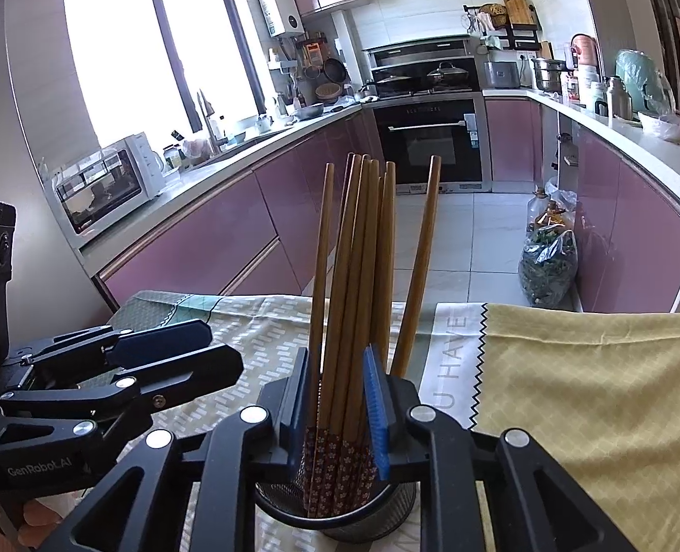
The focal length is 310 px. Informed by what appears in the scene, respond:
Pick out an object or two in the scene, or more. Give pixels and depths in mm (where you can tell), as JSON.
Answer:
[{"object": "microwave", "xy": [105, 183], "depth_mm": 750}, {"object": "yellow cloth", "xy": [587, 386], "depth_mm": 185}, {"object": "black mesh holder", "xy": [334, 522]}, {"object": "oven", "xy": [430, 142], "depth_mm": 2072}]

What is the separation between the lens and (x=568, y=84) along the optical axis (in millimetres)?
1048

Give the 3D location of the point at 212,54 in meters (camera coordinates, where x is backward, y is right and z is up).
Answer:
(-1.619, -0.873, 1.542)

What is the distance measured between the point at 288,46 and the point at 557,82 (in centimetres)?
202.3

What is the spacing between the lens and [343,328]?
0.15 metres

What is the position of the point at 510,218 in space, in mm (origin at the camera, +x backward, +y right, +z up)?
(-1766, 1092, 372)

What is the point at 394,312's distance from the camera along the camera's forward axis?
319 millimetres

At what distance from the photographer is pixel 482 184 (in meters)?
2.10

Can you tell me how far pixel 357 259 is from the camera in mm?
146

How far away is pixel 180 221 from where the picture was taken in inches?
33.34

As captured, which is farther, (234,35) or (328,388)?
(234,35)

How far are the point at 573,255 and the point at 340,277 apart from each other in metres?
1.22

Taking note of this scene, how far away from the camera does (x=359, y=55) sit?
87.82 inches

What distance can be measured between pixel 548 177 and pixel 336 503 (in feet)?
6.56

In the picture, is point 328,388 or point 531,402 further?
point 531,402

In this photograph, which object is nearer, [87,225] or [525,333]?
[525,333]

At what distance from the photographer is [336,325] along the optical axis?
5.95 inches

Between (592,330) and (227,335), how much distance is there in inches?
16.08
